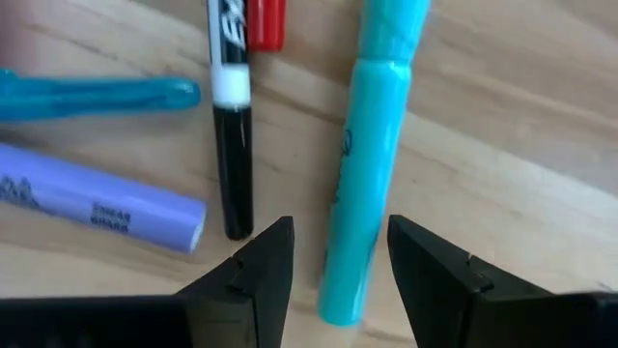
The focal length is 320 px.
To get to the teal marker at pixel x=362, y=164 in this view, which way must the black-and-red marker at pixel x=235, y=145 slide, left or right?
Right.
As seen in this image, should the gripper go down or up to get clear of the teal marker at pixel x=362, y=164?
Down.
